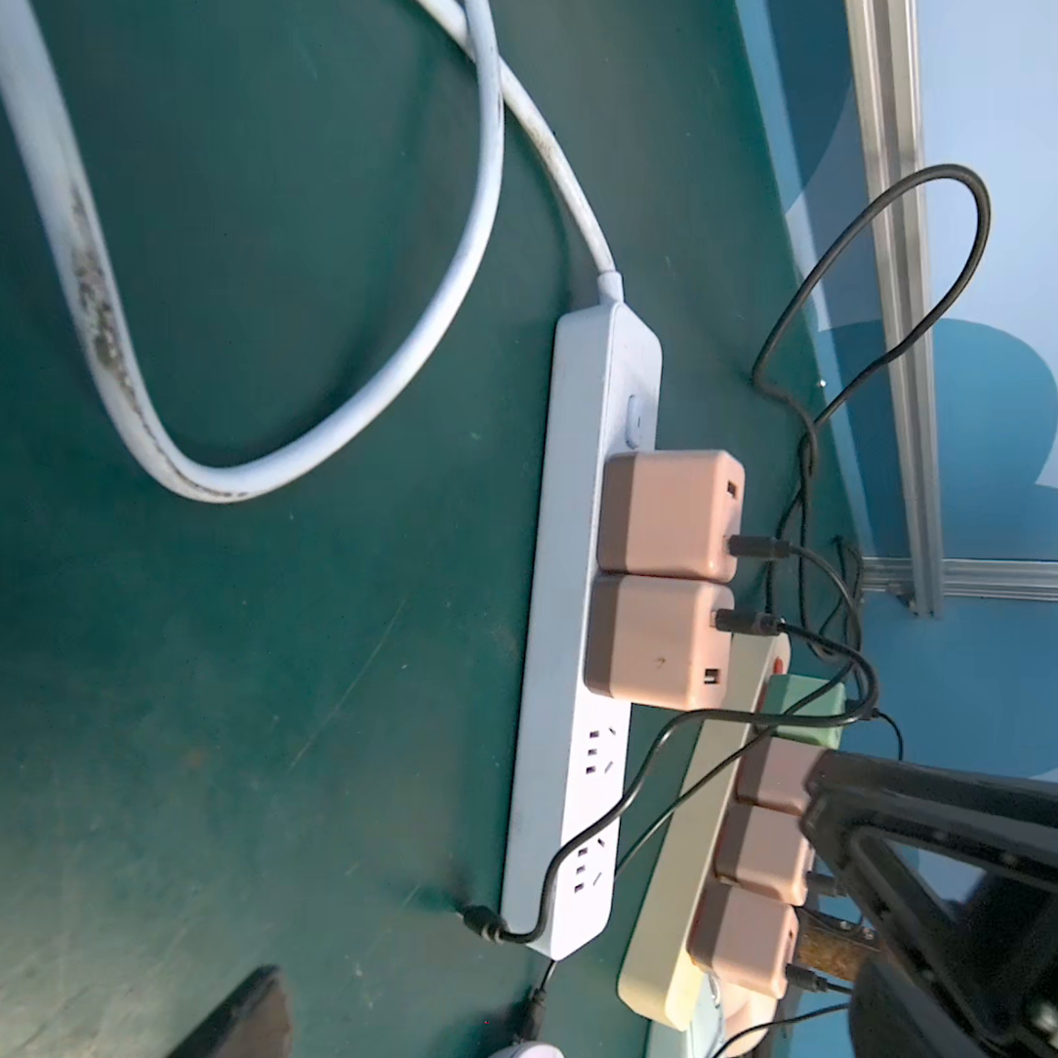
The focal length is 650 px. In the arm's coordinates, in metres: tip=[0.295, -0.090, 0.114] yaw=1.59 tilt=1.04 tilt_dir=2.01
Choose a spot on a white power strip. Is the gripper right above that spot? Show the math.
White power strip: at (605, 368)
Where the gripper would land: (199, 814)
Error right in the picture ≈ 0.126 m
Error up in the picture ≈ 0.109 m
Picture right, in the arm's axes = (cos(yaw), sin(yaw)) = (cos(1.59), sin(1.59)) = (-0.019, 1.000)
Picture up, in the arm's axes = (-sin(yaw), cos(yaw)) = (-1.000, -0.019)
Move = error right × picture right + error up × picture up = 0.126 × (-0.019, 1.000) + 0.109 × (-1.000, -0.019) = (-0.111, 0.124) m
New position = tip + move = (0.295, -0.090) + (-0.111, 0.124) = (0.184, 0.034) m
Distance to move = √((-0.111)² + 0.124²) = 0.166 m
Lined up (within 0.02 m)? 0.166 ≥ 0.02, so no
